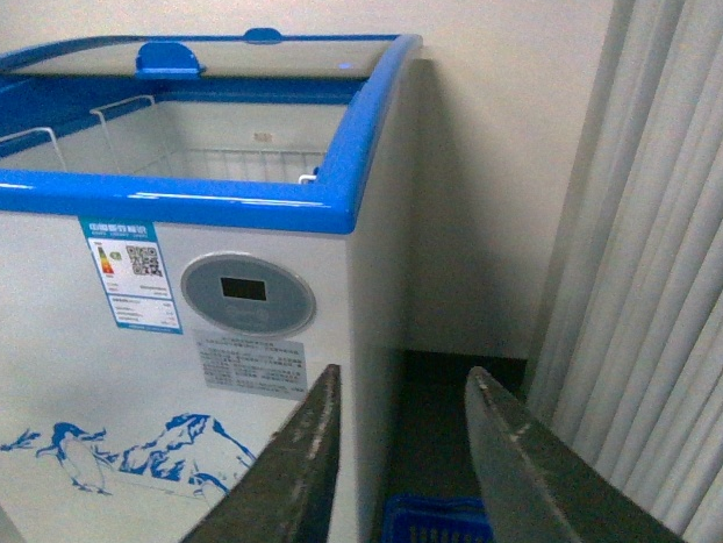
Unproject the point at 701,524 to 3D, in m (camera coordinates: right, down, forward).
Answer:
(0.349, 0.260, 0.466)

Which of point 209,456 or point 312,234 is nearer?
point 312,234

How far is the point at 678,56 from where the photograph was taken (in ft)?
1.611

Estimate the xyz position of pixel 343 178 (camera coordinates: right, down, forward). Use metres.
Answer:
(-0.013, -0.069, 0.343)

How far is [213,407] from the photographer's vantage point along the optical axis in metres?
0.460

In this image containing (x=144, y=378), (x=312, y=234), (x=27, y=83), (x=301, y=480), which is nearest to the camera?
(x=301, y=480)

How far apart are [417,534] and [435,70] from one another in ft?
2.531

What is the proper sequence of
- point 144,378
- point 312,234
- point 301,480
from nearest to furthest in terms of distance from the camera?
point 301,480
point 312,234
point 144,378

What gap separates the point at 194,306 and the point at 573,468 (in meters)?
0.370

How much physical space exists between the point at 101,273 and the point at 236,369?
14.3 centimetres

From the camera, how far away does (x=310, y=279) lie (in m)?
0.353

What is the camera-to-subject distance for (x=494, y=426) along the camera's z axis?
79mm

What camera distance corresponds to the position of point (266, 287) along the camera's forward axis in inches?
14.36

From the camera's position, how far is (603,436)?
0.668 m

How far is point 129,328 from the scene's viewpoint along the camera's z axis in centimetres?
42.7

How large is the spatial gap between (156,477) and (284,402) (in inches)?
9.56

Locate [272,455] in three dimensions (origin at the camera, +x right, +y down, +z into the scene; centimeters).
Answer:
(-1.4, 2.8, 7.1)

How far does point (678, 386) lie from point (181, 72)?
678mm

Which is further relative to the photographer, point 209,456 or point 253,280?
point 209,456

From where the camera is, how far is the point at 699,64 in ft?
1.492

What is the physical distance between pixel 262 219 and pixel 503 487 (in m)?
0.283

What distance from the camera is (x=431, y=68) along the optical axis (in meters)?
0.851
